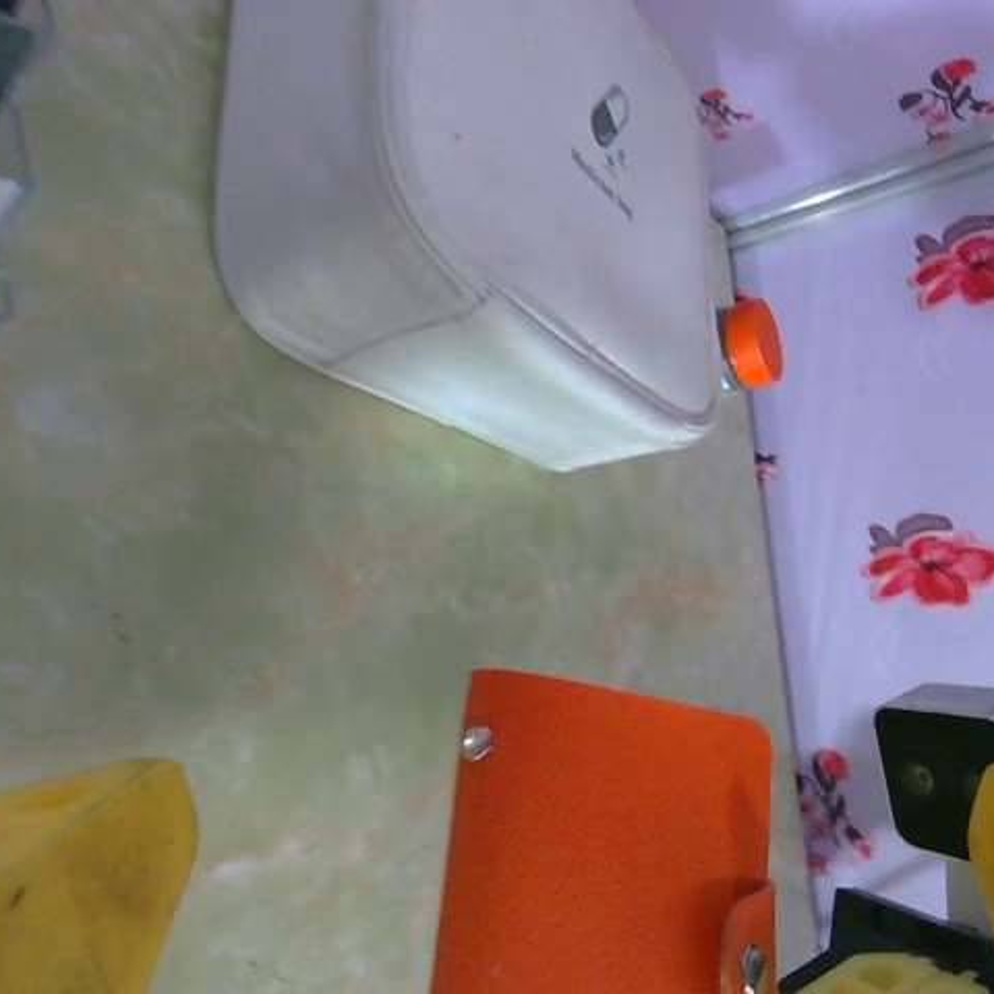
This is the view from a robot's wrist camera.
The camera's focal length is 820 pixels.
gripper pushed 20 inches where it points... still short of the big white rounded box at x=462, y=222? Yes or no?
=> No.
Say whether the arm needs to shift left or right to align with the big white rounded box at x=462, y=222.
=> Left, no doubt.
